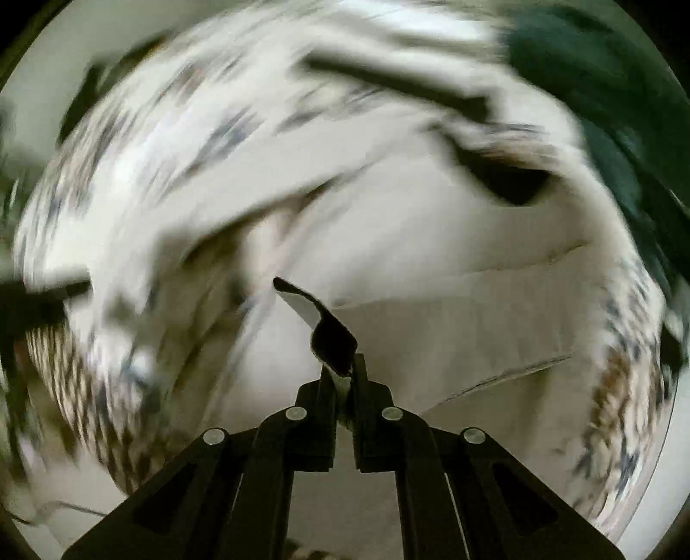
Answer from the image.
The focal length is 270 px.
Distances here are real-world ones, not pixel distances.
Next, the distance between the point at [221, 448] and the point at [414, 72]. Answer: 0.221 meters
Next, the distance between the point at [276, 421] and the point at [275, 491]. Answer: 0.024 meters
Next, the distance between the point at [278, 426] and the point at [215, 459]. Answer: 0.021 meters
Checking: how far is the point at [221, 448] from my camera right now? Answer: 0.061 meters
